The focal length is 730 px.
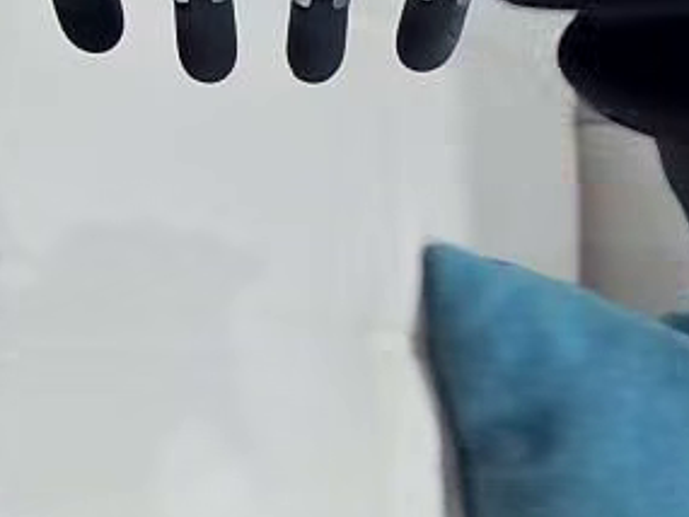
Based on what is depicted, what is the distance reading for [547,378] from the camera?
39.0 centimetres

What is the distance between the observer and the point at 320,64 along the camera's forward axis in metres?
0.172

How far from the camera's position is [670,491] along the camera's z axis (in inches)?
14.93

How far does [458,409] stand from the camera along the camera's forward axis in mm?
394

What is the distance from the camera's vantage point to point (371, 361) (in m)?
0.349

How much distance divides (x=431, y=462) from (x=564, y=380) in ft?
0.268

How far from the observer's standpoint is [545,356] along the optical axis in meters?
0.391

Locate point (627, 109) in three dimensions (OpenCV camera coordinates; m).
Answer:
(0.028, -0.015, 0.071)

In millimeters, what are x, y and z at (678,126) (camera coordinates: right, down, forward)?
(31, -12, 67)

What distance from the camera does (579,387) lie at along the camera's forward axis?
1.276ft

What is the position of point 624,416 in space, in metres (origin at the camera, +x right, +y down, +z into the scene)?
(0.143, 0.079, 0.387)

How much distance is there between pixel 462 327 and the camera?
1.269 ft

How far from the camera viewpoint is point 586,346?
395 mm
